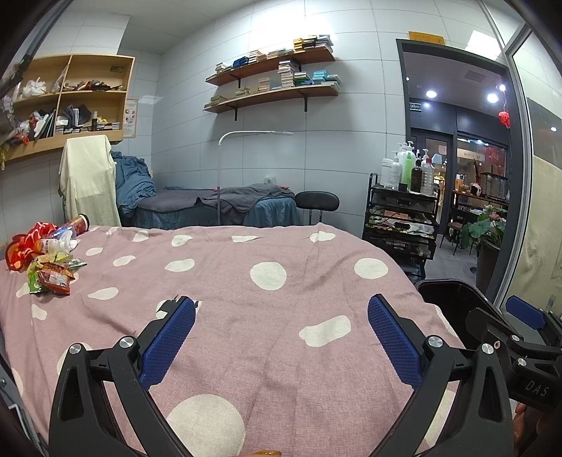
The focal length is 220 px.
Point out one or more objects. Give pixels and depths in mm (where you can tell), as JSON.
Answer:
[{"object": "pink dotted bed cover", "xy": [281, 246], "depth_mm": 488}, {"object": "black stool", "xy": [316, 203], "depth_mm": 1462}, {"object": "red tube can", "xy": [79, 223]}, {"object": "clear plastic bottle", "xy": [59, 242]}]

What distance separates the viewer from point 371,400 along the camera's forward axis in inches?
4.78

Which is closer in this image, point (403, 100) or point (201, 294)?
point (201, 294)

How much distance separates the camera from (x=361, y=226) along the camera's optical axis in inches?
58.15

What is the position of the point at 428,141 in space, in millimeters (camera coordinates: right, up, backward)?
(2974, 1930, -3332)

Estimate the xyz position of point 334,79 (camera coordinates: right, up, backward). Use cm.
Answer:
(35.8, 107.3, -116.5)

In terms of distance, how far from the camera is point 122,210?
150.1 centimetres

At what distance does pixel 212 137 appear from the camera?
192.5 cm

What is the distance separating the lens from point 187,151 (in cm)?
215.0

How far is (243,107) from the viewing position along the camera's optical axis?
1671 mm

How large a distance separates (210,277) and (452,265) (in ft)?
10.029

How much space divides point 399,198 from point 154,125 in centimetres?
314.2

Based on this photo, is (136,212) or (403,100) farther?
(136,212)

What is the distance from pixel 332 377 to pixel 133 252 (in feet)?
1.981

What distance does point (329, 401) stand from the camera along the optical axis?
0.128 metres

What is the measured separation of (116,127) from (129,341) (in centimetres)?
219.8

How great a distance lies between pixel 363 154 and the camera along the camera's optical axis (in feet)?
4.386

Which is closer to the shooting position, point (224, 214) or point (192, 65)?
point (224, 214)
